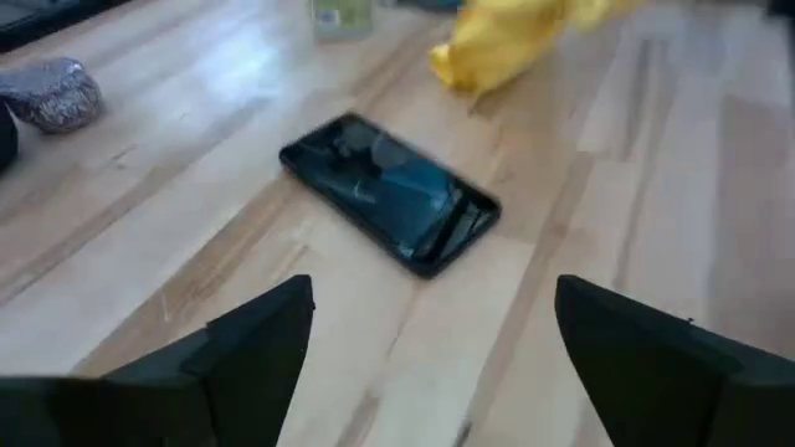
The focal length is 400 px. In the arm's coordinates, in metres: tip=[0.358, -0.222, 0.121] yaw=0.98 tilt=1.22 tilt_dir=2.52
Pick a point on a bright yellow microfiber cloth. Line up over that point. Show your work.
Bright yellow microfiber cloth: at (506, 30)
Going straight down, the gripper lands: below the picture
Gap right in the picture ≈ 0.072 m
Gap up in the picture ≈ 0.275 m
Picture right, in the arm's axes = (cos(yaw), sin(yaw)) = (cos(0.98), sin(0.98)) = (0.557, 0.830)
Picture up, in the arm's axes = (-sin(yaw), cos(yaw)) = (-0.830, 0.557)
Move = gap right · picture right + gap up · picture up = 0.072 · (0.557, 0.830) + 0.275 · (-0.830, 0.557) = (-0.188, 0.213) m
New position = tip + move = (0.358, -0.222) + (-0.188, 0.213) = (0.170, -0.009) m
Distance to move = √((-0.188)² + 0.213²) = 0.284 m
Lined up before the move (within 0.02 m)? 0.284 ≥ 0.02, so no
